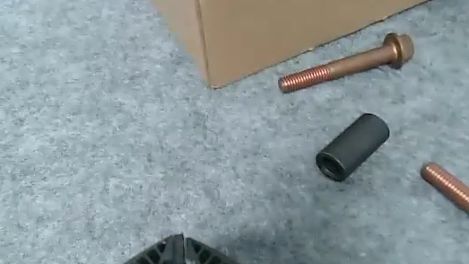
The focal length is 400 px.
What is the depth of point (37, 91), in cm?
24.8
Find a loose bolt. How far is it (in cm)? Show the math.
Pixel: (345, 65)
Edges: (296, 90), (413, 43)
Size in the image = √((413 - 296)² + (90 - 43)²) = 126 px
Physical size ≈ 6.7 cm
Distance = focal length × physical size / size in the image = 400 × 6.7 / 126 = 21.3 cm
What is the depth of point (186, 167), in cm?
21.1
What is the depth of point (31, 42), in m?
0.271
